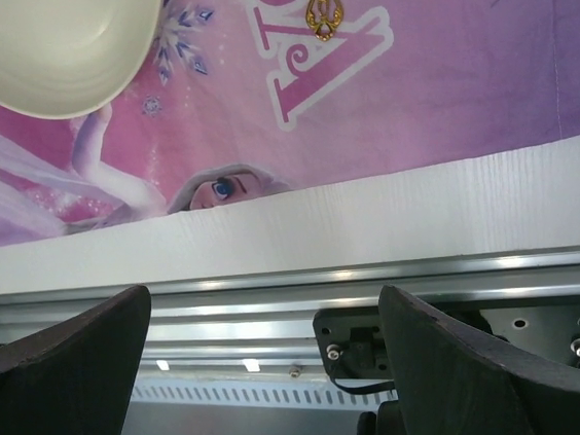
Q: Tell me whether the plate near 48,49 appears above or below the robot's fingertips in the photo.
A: Above
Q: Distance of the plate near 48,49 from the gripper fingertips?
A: Around 0.244 m
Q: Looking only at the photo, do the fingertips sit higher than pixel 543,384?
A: Yes
